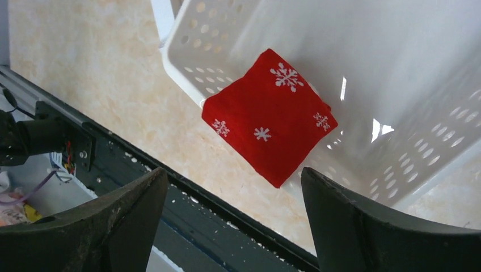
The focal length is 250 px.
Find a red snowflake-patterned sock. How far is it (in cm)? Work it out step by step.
Position in the image: (269, 116)
Edge pixels: (235, 81), (308, 152)
Apparent size = √((308 − 235)² + (152 − 81)²) = 102 px
True size ≈ 7.3 cm
Depth = focal length × true size ÷ apparent size = 250 × 7.3 ÷ 102 = 17.9 cm
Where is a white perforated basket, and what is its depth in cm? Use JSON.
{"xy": [181, 68], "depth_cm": 20.9}
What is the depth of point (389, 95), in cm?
20.1
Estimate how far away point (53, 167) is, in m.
0.508
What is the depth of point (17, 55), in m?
0.526
